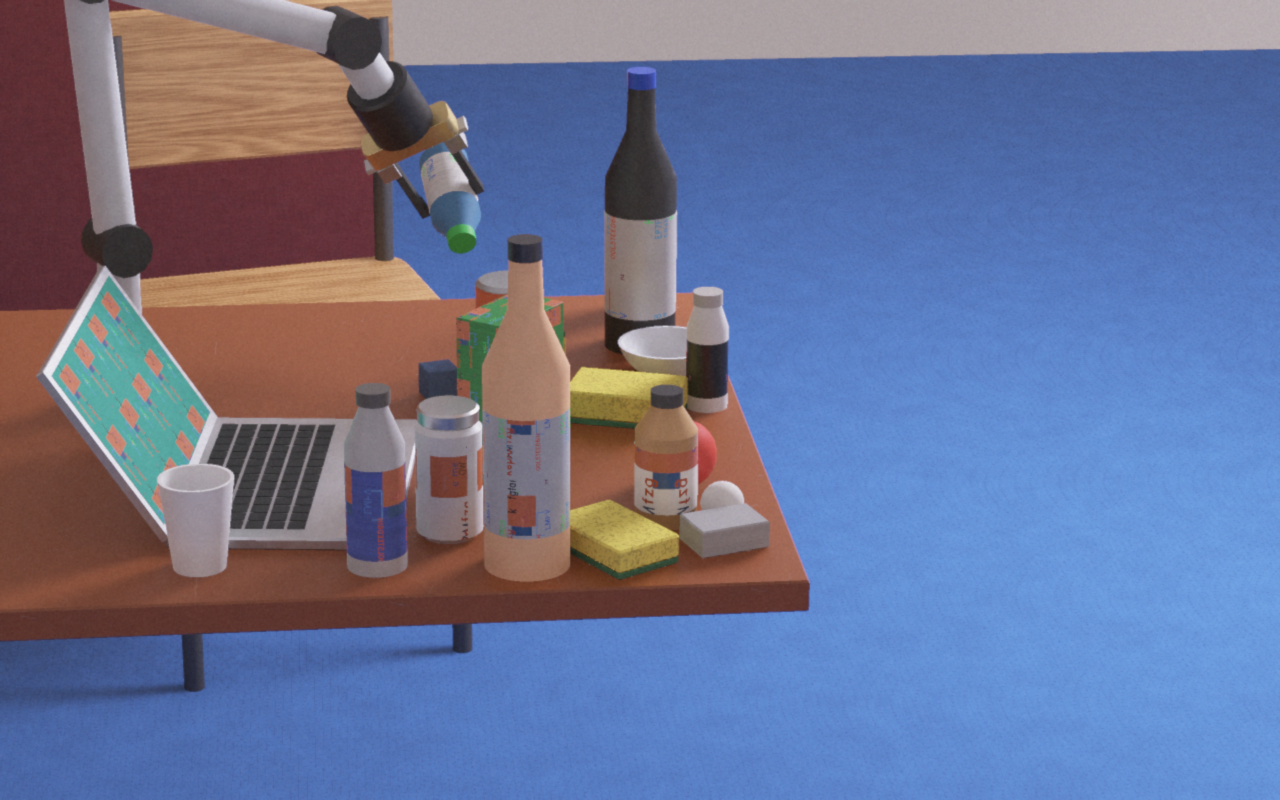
The block seen at 724,530 has a depth from the camera of two hundred sixty-five centimetres.
Between the sponge seen at 615,396 and the spot at pixel 506,197, the one closer to the camera is the sponge seen at 615,396.
From the viewpoint of this photo, the cup seen at 197,517 is two hundred fifty-eight centimetres away.
Of the cube seen at 437,378 and the spot at pixel 535,722, the camera is farther from the spot at pixel 535,722.
Looking at the spot at pixel 1248,307 and the spot at pixel 324,634, what sits nearer the lens is the spot at pixel 324,634.
In this image, the depth of the spot at pixel 309,390 is roughly three hundred six centimetres.
The Euclidean distance from the sponge seen at 615,396 to the cup seen at 197,517 measures fifty-two centimetres.
The vector from the block seen at 724,530 to the spot at pixel 506,197 has a length of three hundred sixty-eight centimetres.
